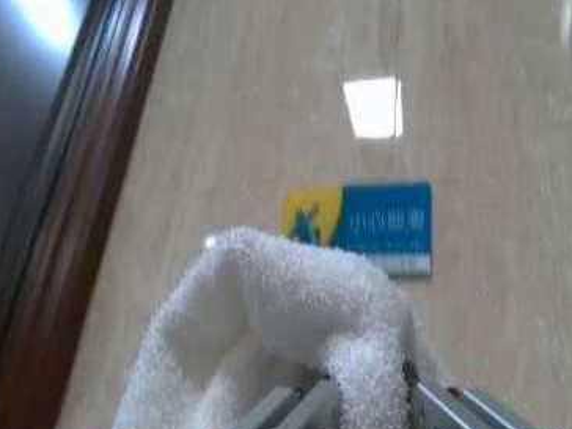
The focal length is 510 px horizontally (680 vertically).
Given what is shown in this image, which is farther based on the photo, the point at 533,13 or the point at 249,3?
the point at 249,3

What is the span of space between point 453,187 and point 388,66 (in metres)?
0.10

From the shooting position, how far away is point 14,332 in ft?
1.20

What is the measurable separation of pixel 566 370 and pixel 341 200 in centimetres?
16.1

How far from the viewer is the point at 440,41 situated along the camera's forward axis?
0.38m

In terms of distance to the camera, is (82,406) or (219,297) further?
(82,406)

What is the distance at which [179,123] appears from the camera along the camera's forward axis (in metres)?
0.42

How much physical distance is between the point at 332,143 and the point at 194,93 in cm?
12.8

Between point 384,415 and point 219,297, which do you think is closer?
point 384,415

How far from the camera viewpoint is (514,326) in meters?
0.29

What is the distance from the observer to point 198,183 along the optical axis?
39.5cm

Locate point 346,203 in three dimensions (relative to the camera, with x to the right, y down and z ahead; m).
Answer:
(0.043, -0.006, 0.347)

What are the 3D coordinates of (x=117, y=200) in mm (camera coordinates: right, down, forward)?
(-128, -8, 407)

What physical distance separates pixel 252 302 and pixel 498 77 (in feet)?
0.84

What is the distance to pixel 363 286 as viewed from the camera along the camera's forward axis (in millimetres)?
179

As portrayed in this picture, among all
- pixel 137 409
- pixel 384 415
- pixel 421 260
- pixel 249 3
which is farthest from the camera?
pixel 249 3

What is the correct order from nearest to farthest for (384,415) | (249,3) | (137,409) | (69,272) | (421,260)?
(384,415) < (137,409) < (421,260) < (69,272) < (249,3)

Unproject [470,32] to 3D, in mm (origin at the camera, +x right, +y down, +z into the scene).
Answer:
(143, -105, 377)

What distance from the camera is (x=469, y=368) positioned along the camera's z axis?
289 mm

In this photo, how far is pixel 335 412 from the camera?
6.36 inches

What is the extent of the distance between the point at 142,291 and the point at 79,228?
5.9 centimetres

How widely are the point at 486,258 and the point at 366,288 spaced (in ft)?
0.53

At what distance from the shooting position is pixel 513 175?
32.4 cm
